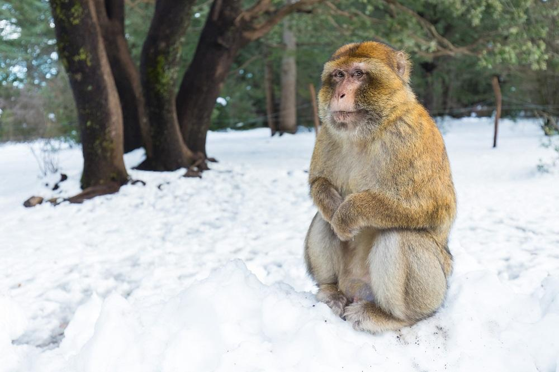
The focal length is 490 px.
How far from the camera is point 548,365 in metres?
2.04

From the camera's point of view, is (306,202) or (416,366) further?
(306,202)

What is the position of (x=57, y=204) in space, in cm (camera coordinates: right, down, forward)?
(-267, 23, 585)

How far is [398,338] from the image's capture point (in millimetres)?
2240

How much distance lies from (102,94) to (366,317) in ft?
16.3

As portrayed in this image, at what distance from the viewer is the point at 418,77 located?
18516mm

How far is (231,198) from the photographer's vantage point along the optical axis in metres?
6.49

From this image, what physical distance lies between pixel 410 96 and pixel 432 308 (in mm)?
982

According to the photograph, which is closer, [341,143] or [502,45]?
[341,143]

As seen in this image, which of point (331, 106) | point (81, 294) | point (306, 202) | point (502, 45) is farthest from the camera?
point (502, 45)

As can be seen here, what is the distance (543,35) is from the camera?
7645mm

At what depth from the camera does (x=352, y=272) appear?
2.37 meters

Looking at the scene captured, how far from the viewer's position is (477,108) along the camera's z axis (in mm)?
19719

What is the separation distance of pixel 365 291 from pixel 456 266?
5.14 feet

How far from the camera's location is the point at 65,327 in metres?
3.03

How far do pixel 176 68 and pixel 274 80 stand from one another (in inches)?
481

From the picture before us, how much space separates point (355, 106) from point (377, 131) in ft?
0.49

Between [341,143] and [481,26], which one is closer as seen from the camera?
[341,143]

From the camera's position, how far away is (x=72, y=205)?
5.82 m

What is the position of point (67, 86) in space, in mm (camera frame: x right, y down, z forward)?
(-6003, -2824, 13750)

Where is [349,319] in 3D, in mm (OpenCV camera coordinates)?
(329, 628, 2279)

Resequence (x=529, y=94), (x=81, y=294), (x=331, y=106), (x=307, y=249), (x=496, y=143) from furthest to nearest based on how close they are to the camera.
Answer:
(x=529, y=94)
(x=496, y=143)
(x=81, y=294)
(x=307, y=249)
(x=331, y=106)

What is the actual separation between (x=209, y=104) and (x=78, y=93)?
2518mm
